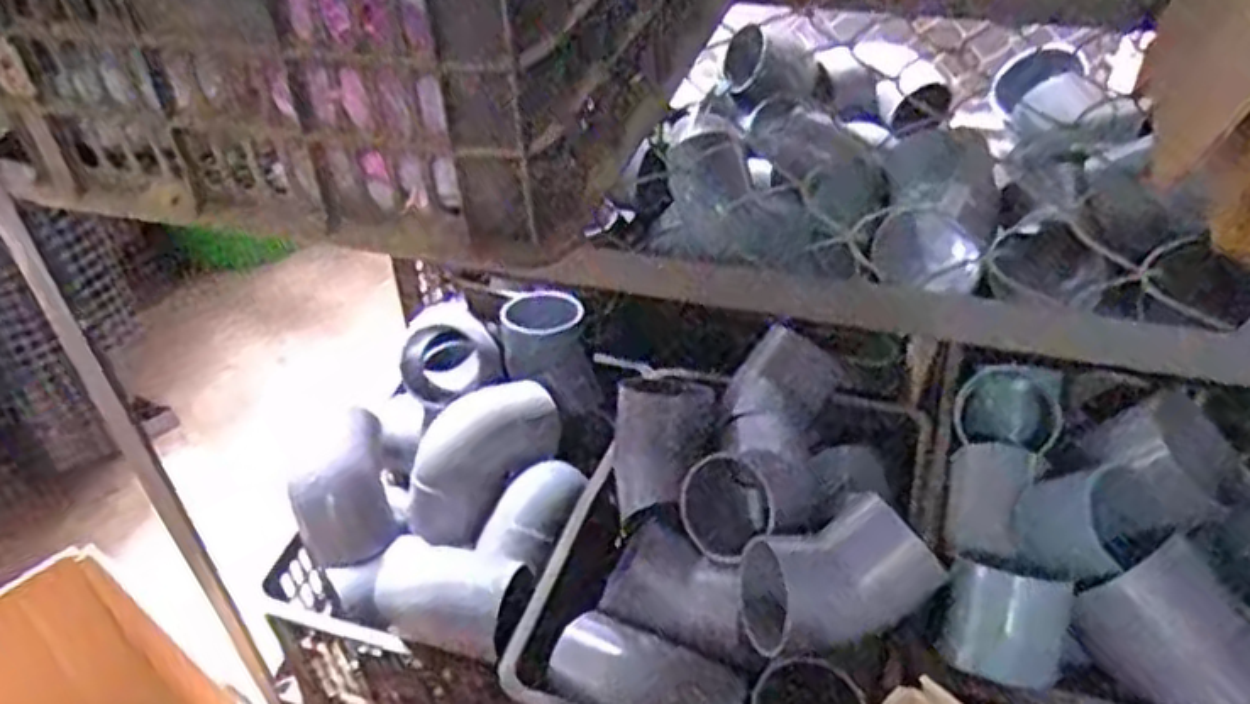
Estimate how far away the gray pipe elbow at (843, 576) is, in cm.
87.6
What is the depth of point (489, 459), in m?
1.089
